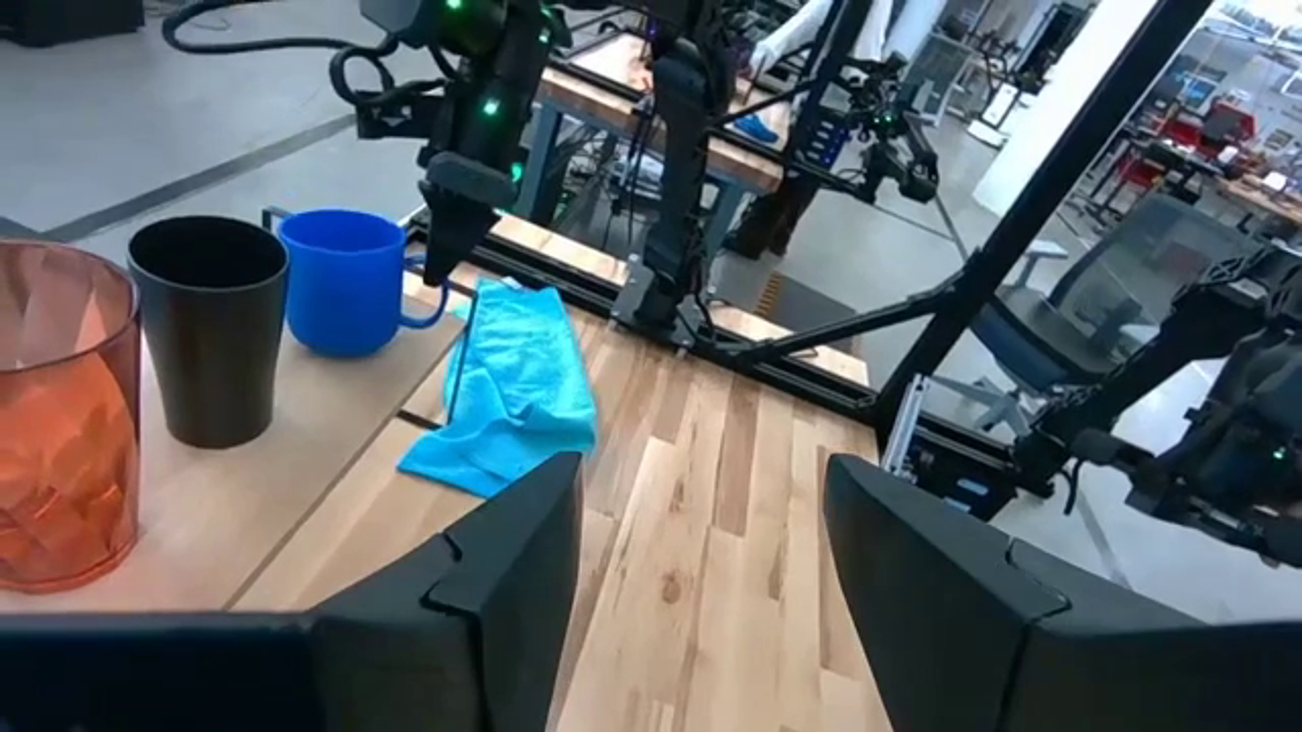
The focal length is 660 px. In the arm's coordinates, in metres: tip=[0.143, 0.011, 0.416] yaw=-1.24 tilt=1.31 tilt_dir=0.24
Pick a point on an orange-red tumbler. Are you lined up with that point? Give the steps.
Orange-red tumbler: at (49, 415)
Spot straight below the gripper: below the image
Error right in the image ≈ -0.211 m
Error up in the image ≈ 0.123 m
Image right, in the arm's axes = (cos(yaw), sin(yaw)) = (cos(-1.24), sin(-1.24)) = (0.325, -0.946)
Image up, in the arm's axes = (-sin(yaw), cos(yaw)) = (0.946, 0.325)
Move = error right × image right + error up × image up = -0.211 × (0.325, -0.946) + 0.123 × (0.946, 0.325) = (0.048, 0.240) m
Goal = tip + move = (0.143, 0.011) + (0.048, 0.240) = (0.191, 0.251) m
Length of the move = √(0.048² + 0.240²) = 0.245 m
Lined up (within 0.02 m)? 0.245 ≥ 0.02, so no
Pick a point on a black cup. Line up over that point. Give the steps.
Black cup: at (208, 324)
Spot straight below the gripper: below the image
Error right in the image ≈ -0.203 m
Error up in the image ≈ 0.220 m
Image right, in the arm's axes = (cos(yaw), sin(yaw)) = (cos(-1.24), sin(-1.24)) = (0.325, -0.946)
Image up, in the arm's axes = (-sin(yaw), cos(yaw)) = (0.946, 0.325)
Move = error right × image right + error up × image up = -0.203 × (0.325, -0.946) + 0.220 × (0.946, 0.325) = (0.142, 0.264) m
Goal = tip + move = (0.143, 0.011) + (0.142, 0.264) = (0.285, 0.275) m
Length of the move = √(0.142² + 0.264²) = 0.300 m
Already lined up (within 0.02 m)? 0.300 ≥ 0.02, so no
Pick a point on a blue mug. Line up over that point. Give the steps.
Blue mug: at (342, 275)
Spot straight below the gripper: below the image
Error right in the image ≈ -0.174 m
Error up in the image ≈ 0.333 m
Image right, in the arm's axes = (cos(yaw), sin(yaw)) = (cos(-1.24), sin(-1.24)) = (0.325, -0.946)
Image up, in the arm's axes = (-sin(yaw), cos(yaw)) = (0.946, 0.325)
Move = error right × image right + error up × image up = -0.174 × (0.325, -0.946) + 0.333 × (0.946, 0.325) = (0.258, 0.273) m
Goal = tip + move = (0.143, 0.011) + (0.258, 0.273) = (0.401, 0.284) m
Length of the move = √(0.258² + 0.273²) = 0.376 m
Already lined up (within 0.02 m)? 0.376 ≥ 0.02, so no
